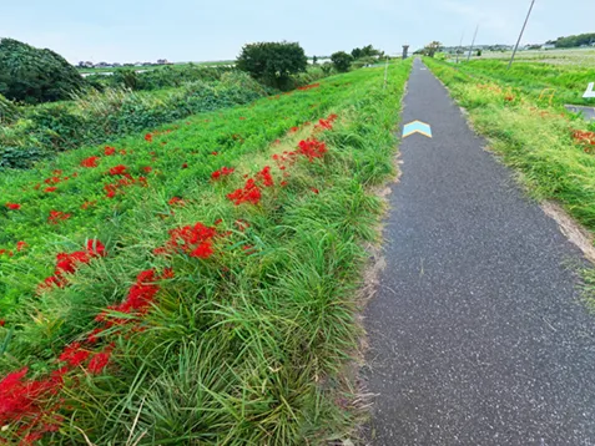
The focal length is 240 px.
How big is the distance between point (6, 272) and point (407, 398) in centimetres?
356

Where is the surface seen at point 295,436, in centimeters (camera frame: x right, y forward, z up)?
(-3, 119, -106)

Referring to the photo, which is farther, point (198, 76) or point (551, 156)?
point (198, 76)

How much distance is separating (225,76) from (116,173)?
638 inches

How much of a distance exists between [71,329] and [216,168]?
3.28 metres

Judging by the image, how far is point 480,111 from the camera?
23.2 feet

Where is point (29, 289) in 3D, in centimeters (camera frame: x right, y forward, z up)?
(-229, 173, -57)

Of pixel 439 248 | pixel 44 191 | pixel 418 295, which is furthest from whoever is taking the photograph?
pixel 44 191

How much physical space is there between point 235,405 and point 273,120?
8508 millimetres

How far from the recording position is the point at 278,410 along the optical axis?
125 centimetres

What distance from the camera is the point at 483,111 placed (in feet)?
22.9

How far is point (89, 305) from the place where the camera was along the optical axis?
5.08 ft

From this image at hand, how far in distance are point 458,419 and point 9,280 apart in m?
3.38

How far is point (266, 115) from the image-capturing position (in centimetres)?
917

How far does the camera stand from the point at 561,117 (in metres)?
6.01

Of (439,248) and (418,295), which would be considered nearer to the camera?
(418,295)

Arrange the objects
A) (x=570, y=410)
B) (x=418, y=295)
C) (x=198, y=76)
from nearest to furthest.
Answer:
1. (x=570, y=410)
2. (x=418, y=295)
3. (x=198, y=76)

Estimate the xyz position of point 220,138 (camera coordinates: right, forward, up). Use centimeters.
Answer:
(-217, 620, 229)

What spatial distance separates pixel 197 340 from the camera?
147 centimetres

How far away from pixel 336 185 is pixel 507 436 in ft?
8.71

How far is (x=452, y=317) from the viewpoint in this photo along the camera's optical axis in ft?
6.32

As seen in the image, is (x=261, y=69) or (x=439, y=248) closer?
(x=439, y=248)

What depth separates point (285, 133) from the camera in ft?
20.8
